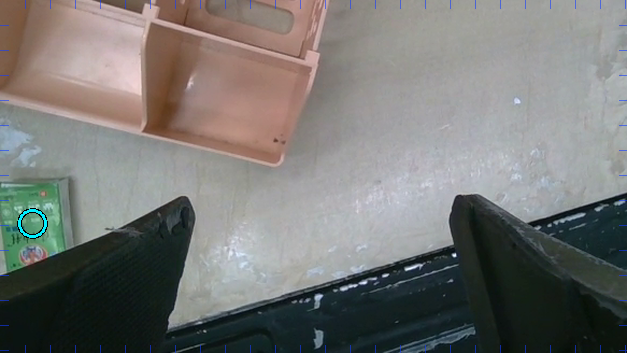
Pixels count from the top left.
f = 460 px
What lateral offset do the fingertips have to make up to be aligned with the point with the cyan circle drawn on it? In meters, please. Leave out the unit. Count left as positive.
0.19
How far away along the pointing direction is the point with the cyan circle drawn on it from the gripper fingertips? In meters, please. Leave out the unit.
0.06
